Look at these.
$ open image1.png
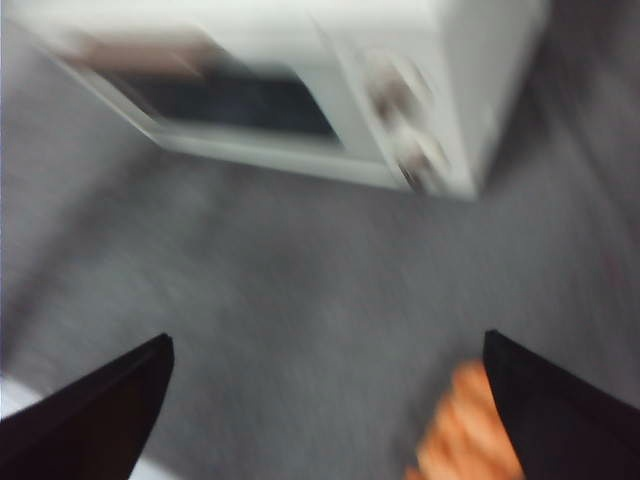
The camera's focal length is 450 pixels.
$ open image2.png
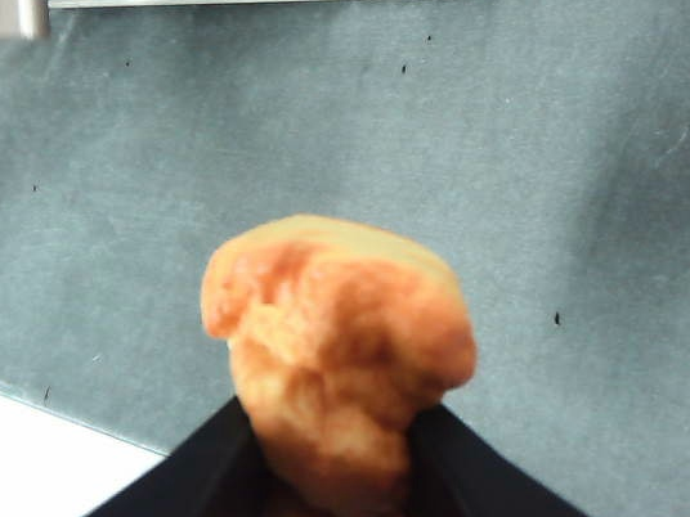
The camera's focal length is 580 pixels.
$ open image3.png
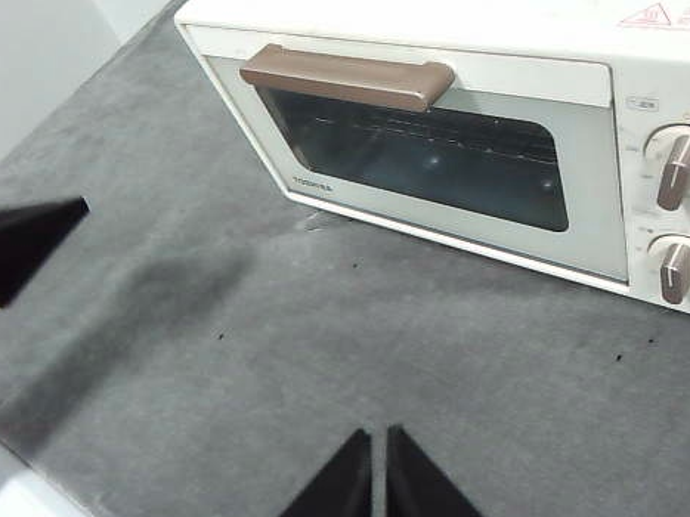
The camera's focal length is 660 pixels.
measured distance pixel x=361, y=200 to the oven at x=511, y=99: 217 millimetres
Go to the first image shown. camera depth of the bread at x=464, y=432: 260 millimetres
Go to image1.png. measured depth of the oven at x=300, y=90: 297 millimetres
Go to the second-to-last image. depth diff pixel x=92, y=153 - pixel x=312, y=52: 64 millimetres
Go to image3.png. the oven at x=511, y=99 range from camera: 330 millimetres
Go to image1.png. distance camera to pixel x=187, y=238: 463 millimetres
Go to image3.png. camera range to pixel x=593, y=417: 390 millimetres
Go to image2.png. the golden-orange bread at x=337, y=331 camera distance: 87 millimetres
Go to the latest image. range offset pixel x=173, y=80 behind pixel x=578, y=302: 396 millimetres
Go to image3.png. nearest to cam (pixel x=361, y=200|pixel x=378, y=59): pixel x=378, y=59
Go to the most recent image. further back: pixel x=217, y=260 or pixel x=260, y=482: pixel x=217, y=260
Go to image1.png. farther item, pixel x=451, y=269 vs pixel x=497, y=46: pixel x=451, y=269
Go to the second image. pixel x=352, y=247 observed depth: 97 millimetres
